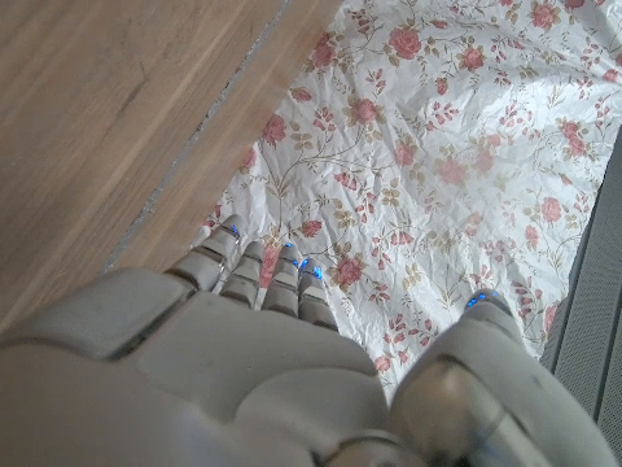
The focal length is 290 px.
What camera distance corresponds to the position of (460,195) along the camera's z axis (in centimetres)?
66.3

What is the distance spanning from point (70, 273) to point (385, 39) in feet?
2.427

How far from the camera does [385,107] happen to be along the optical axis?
0.662 meters

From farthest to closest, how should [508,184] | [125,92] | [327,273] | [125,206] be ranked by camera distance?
[508,184] → [327,273] → [125,206] → [125,92]

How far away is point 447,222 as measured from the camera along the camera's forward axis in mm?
662

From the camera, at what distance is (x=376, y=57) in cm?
67.8

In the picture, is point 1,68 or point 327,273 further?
point 327,273

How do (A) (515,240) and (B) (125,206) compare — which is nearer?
(B) (125,206)

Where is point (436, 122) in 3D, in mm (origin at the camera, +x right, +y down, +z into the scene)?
(289, -235, 669)

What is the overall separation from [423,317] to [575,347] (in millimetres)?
1077

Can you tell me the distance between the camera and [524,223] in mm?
708

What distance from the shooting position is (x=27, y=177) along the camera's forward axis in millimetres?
162

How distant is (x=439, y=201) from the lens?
662 mm

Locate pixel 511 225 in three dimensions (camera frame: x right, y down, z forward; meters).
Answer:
(0.485, -0.018, 0.689)

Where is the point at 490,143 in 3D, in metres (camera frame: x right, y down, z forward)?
(0.433, -0.200, 0.695)

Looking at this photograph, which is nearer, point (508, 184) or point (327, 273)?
point (327, 273)

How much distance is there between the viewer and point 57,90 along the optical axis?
0.153 meters

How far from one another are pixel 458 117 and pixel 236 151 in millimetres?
517

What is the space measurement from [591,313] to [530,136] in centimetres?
98.7

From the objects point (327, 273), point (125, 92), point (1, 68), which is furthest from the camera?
point (327, 273)

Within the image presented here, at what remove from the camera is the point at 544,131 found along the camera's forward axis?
75.1cm

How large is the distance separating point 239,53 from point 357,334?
50.2cm

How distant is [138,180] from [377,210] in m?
0.487
